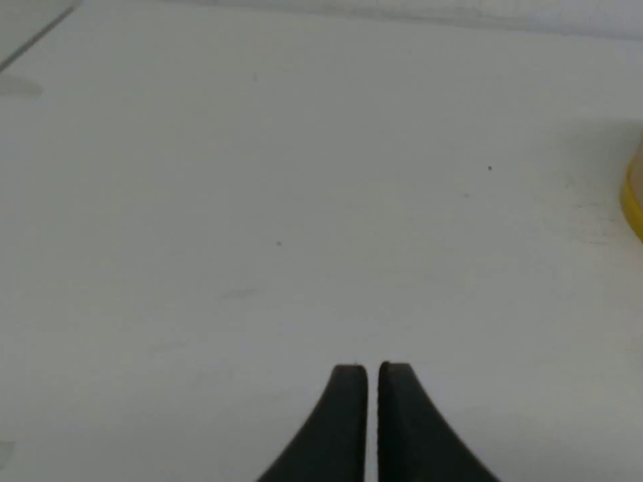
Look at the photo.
- Estimate the camera's range to pixel x=639, y=57. [centimetres]
- 66.7 cm
- Estimate the camera's range to pixel x=555, y=75. [centimetres]
- 61.8 cm
- Estimate the camera's range to pixel x=382, y=73. [centimetres]
- 60.5 cm
